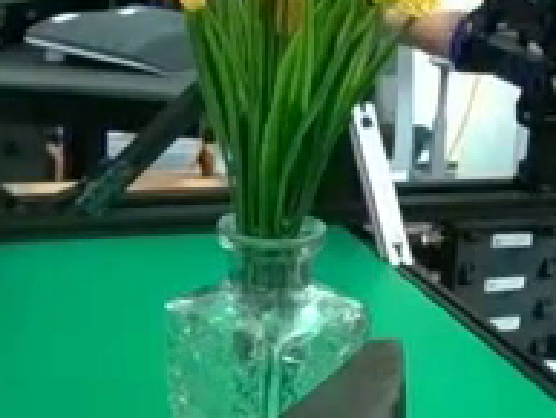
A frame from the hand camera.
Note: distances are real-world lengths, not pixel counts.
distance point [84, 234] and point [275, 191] 44.9 centimetres
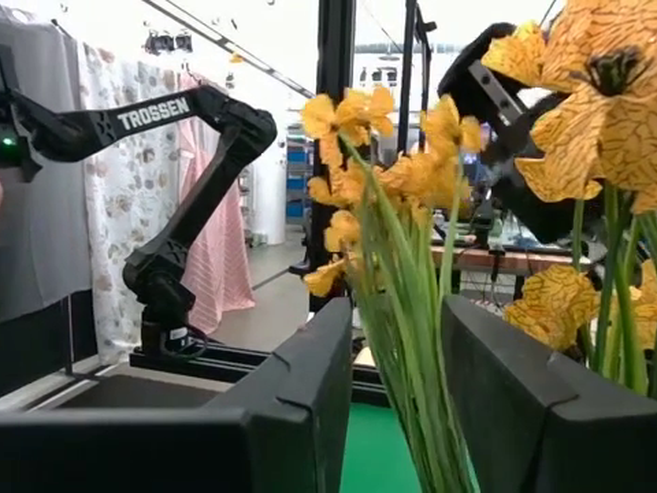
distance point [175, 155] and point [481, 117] 279.1 centimetres
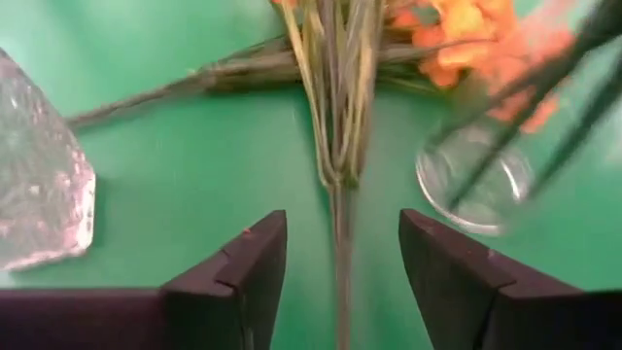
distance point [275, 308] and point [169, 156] 10.7 centimetres
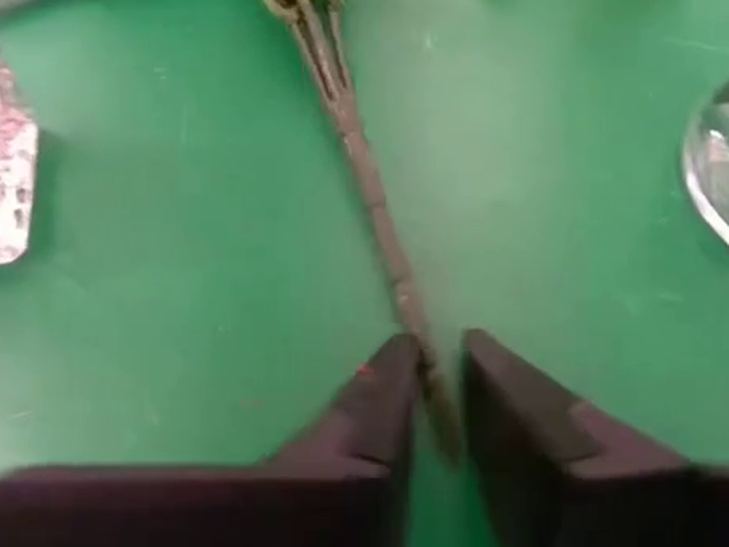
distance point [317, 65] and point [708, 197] 9.6 centimetres
